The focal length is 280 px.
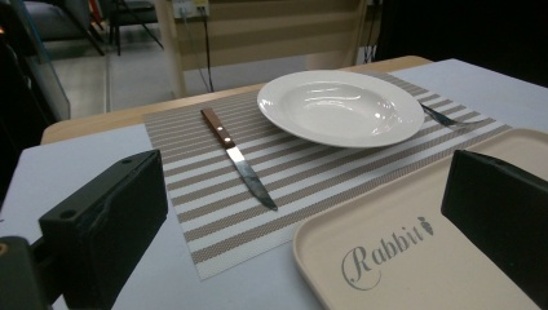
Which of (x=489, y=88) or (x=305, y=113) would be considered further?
(x=489, y=88)

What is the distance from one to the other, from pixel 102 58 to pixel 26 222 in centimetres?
308.2

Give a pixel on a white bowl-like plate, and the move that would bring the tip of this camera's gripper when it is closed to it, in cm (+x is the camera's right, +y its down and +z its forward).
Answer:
[339, 107], offset (8.7, -7.2, 30.3)

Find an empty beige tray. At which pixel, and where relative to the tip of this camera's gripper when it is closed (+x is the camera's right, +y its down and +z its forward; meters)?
[414,257], offset (0.102, 0.080, 0.110)

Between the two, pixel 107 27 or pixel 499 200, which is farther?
pixel 107 27

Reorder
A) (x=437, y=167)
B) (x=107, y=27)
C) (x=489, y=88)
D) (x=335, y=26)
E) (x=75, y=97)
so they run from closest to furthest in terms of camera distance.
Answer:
(x=437, y=167)
(x=489, y=88)
(x=335, y=26)
(x=75, y=97)
(x=107, y=27)

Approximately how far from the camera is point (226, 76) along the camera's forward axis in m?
2.393

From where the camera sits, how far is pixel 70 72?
96.72 inches

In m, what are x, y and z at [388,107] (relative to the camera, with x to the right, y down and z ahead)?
(0.157, -0.065, 0.384)

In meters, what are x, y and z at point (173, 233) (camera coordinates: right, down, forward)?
(-0.085, 0.066, 0.238)

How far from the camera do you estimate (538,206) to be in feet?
0.220

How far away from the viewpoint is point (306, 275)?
7.68 inches

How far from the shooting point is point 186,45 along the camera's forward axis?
1445 mm

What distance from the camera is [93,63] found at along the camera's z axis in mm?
2639

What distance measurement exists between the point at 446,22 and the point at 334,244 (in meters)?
1.363

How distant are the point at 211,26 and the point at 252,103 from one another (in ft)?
3.977

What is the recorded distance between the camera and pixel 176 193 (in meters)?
0.276

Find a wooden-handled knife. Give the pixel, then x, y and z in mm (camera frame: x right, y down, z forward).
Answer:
(237, 156), at (-42, 2, 320)

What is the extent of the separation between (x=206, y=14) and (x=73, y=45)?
2.602 metres

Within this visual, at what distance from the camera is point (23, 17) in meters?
1.092
